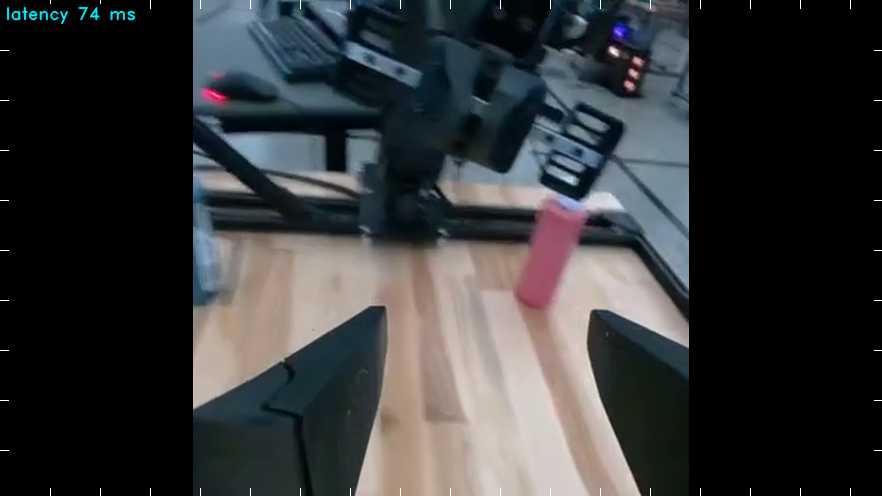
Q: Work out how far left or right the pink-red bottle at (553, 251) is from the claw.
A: 111 mm to the right, roughly.
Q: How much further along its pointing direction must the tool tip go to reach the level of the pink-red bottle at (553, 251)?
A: 386 mm.
